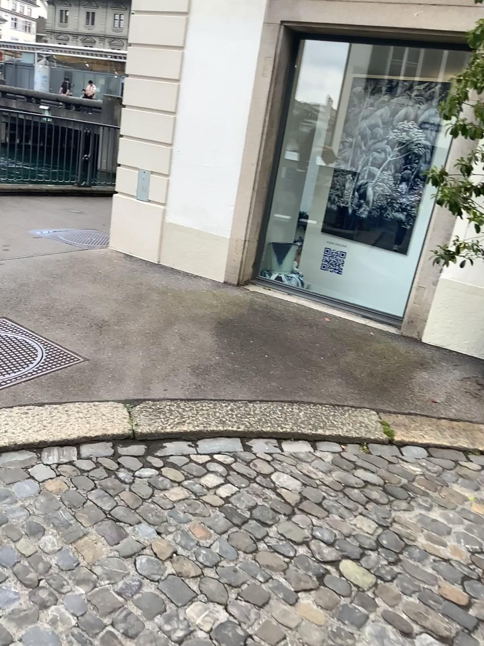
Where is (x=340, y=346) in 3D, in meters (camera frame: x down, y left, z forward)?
(0.22, -0.72, 3.88)

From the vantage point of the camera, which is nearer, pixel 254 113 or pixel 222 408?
pixel 222 408

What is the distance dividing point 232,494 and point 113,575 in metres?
0.62

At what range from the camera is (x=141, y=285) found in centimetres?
459

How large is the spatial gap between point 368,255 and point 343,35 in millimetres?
1746

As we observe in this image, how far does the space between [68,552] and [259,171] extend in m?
3.64

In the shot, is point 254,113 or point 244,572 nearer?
point 244,572

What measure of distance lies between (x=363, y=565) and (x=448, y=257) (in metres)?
1.90

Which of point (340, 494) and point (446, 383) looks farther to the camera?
point (446, 383)

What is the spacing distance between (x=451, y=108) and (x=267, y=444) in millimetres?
2594

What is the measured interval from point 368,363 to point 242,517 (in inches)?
72.7

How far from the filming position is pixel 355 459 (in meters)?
2.61

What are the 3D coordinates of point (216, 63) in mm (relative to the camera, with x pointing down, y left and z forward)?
(-2192, 211, 4652)

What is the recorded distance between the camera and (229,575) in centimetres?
180

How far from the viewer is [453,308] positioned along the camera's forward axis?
4020 mm

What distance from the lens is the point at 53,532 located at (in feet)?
6.20

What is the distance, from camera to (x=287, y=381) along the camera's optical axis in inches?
129

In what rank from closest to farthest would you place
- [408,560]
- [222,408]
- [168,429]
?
[408,560]
[168,429]
[222,408]

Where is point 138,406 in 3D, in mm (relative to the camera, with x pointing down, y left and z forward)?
(466, 530, 2771)

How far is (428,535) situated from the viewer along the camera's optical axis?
214 centimetres

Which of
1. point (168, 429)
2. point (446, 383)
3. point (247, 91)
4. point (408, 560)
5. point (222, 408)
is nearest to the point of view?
point (408, 560)

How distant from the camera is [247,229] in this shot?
4840 millimetres

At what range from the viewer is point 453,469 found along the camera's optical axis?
102 inches
